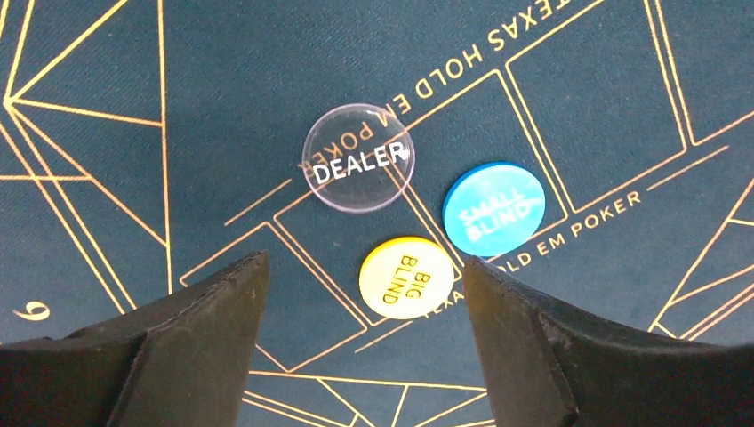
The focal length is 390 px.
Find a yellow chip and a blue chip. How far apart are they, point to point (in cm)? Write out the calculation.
Yellow chip: at (406, 269), depth ~ 20.0 cm
Blue chip: at (493, 209), depth ~ 18.7 cm
Difference in the image plane ~ 5.1 cm
Depth difference = 20.0 - 18.7 = 1.3 cm
Total distance = sqrt(difference in the image plane**2 + depth difference**2) = sqrt(5.1**2 + 1.3**2) = 5.3 cm
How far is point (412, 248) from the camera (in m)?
0.20
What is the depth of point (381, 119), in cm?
16.8
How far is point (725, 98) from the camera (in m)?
0.18
